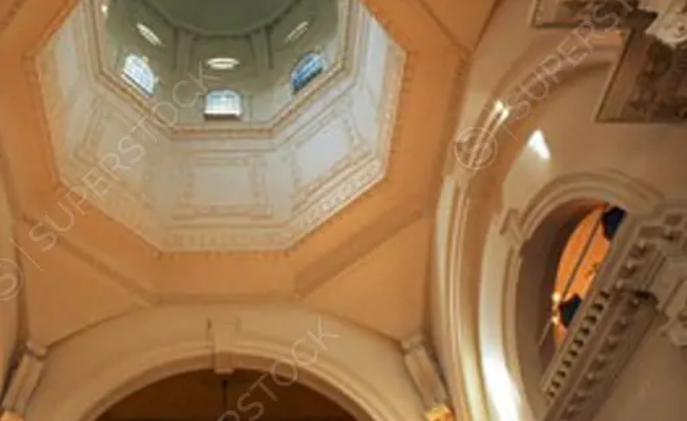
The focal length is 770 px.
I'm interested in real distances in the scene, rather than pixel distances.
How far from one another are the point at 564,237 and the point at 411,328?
433cm

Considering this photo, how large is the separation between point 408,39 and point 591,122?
3.28 metres

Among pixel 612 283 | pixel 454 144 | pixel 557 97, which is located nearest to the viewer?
pixel 612 283

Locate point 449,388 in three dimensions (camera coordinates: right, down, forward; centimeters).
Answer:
(154, 268, 1226)

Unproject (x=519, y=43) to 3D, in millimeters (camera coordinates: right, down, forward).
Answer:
(2006, -1958, 9380)

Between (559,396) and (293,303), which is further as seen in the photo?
(293,303)

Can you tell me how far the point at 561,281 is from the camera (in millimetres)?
9952

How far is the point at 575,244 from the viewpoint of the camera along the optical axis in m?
9.68

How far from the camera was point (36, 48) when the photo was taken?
33.4 ft

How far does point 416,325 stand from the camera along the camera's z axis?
531 inches

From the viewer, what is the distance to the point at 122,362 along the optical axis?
1267cm

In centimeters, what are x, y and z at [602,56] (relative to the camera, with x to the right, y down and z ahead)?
(245, -149, 789)

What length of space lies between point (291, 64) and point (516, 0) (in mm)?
8513

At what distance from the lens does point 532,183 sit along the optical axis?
9.52 meters

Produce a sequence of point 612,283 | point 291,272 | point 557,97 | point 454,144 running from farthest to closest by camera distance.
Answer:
point 291,272
point 454,144
point 557,97
point 612,283

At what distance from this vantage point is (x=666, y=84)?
19.7ft

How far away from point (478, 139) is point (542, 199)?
157cm

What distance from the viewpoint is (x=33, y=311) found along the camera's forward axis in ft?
40.2

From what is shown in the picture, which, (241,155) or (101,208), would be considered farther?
(241,155)

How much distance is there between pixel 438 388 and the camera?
12.5 m

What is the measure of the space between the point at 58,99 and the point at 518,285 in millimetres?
7467

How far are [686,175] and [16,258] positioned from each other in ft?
30.6

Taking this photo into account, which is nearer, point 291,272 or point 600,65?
point 600,65
